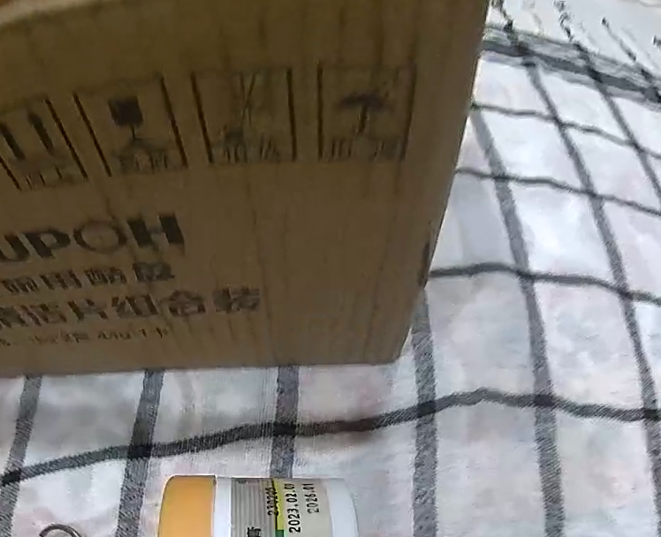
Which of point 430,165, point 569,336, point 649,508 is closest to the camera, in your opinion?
point 430,165

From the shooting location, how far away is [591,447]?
181 millimetres

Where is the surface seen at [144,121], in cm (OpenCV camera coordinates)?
(-3.3, -2.9, 9.4)

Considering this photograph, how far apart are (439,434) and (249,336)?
7.4 centimetres

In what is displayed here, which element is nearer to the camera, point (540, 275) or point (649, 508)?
point (649, 508)

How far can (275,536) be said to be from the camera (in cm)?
8.7

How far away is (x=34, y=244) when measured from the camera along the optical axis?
120 millimetres

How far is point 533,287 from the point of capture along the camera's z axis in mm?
221

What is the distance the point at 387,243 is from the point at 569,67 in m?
0.29

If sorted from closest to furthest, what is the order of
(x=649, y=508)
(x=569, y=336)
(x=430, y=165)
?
1. (x=430, y=165)
2. (x=649, y=508)
3. (x=569, y=336)

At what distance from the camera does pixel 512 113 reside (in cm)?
29.3

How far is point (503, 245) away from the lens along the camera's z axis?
0.767 ft

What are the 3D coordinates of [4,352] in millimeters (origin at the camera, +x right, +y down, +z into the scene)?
(-115, 25, 167)

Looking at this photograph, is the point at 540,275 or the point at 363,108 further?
the point at 540,275

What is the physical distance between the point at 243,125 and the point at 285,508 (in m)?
0.07

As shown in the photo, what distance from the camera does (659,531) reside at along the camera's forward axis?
0.532 feet

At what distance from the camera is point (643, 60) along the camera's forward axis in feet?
1.18

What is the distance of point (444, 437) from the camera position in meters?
0.18

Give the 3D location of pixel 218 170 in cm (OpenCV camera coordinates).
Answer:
(-2.2, -2.0, 10.8)

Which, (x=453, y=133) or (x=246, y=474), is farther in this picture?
(x=246, y=474)

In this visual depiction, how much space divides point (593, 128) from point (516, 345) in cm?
17.0

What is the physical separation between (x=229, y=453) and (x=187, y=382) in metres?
0.03

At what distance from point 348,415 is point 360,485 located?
1.00 inches
